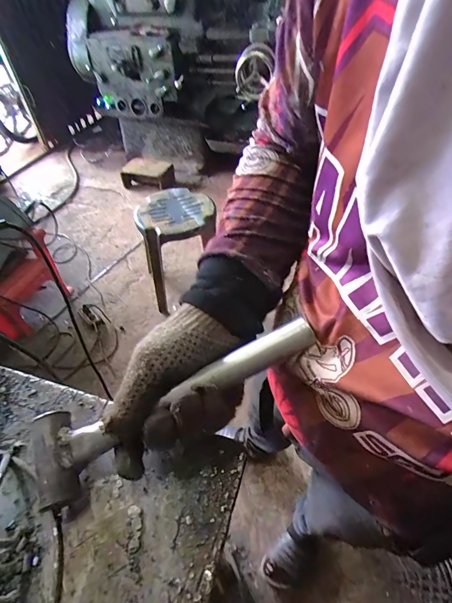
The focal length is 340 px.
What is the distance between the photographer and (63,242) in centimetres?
194.0

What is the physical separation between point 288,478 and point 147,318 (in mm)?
919

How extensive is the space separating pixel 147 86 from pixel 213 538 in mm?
2494

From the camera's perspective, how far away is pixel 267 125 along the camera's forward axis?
1.012 ft

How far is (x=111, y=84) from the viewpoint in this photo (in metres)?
2.051

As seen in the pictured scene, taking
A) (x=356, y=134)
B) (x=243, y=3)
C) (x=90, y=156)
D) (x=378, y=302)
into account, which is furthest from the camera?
(x=90, y=156)

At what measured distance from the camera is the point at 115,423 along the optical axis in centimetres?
23.8

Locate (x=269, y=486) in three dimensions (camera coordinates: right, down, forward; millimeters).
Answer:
(139, 594, 1085)

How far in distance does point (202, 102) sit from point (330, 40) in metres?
2.285

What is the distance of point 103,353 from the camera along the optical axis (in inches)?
56.42

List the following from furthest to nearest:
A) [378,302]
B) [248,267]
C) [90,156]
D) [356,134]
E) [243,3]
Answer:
[90,156] > [243,3] > [248,267] > [378,302] > [356,134]

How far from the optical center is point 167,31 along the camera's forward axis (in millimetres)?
2151

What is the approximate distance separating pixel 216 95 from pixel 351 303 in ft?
8.062

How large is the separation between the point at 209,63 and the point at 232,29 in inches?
8.27

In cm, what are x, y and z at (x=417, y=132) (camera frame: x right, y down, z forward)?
(7.9, -7.0, 14.0)

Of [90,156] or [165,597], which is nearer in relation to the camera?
[165,597]

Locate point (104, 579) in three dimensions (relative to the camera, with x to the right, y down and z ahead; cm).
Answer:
(-8.7, 19.9, 24.2)

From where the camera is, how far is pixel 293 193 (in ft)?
1.031

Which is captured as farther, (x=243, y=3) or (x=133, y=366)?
(x=243, y=3)

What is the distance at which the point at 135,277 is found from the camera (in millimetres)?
1749

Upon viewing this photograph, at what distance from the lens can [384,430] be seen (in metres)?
0.224

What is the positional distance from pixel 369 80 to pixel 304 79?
86 mm

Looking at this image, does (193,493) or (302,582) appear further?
(302,582)
